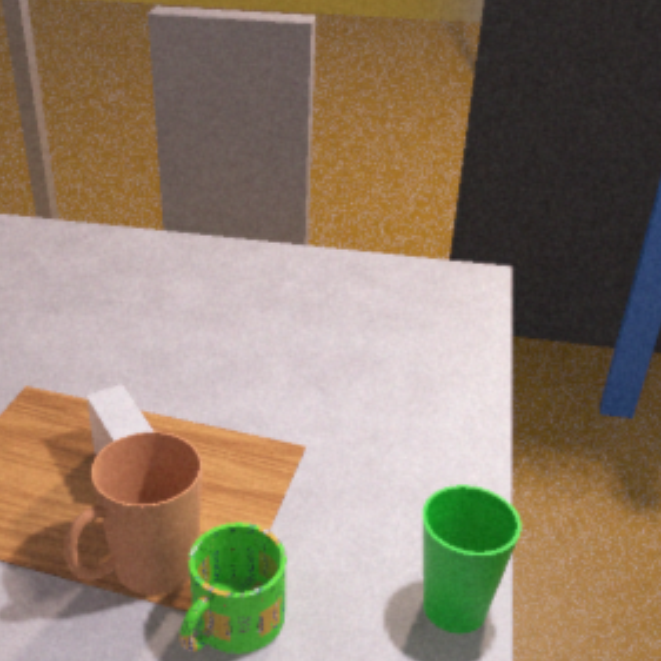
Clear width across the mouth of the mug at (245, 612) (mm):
68
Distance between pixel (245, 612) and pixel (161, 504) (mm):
104
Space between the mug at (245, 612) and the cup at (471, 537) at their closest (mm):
107
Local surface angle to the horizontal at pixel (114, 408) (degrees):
1
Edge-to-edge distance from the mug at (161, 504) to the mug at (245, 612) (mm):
13
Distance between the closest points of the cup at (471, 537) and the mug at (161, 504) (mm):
176
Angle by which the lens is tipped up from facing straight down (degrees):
56
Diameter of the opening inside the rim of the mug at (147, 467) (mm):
85
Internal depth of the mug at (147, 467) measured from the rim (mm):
109
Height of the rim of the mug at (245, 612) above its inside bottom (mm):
61
